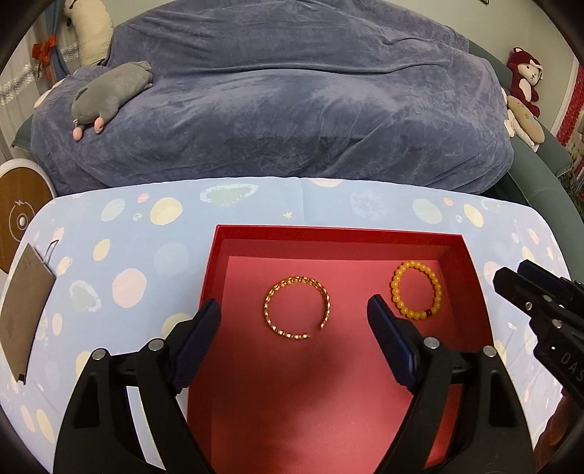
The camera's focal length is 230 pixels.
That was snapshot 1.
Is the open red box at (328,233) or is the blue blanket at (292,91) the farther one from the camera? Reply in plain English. Farther: the blue blanket
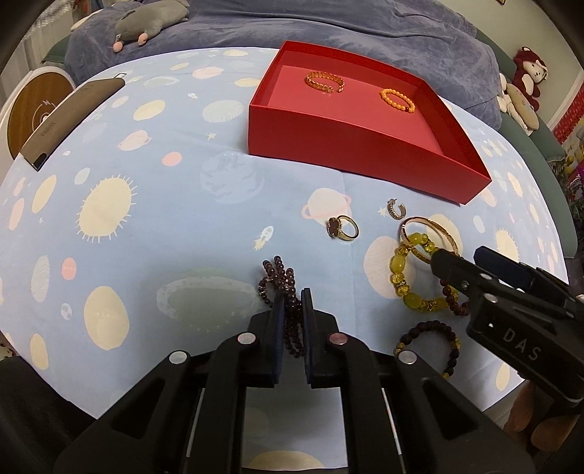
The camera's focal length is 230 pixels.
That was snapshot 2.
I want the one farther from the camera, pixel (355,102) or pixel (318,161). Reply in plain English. That's pixel (355,102).
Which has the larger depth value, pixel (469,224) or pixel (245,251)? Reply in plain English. Pixel (469,224) is the farther one.
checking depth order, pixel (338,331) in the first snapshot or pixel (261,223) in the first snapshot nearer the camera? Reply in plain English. That would be pixel (338,331) in the first snapshot.
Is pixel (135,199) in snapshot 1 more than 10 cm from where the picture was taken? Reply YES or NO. YES.
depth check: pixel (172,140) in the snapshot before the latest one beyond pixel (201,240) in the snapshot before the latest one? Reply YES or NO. YES.
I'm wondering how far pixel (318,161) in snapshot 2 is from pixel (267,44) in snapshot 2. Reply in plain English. I'd say 75.4 cm.
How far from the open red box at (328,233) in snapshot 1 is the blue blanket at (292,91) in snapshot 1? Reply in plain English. 60.7 cm
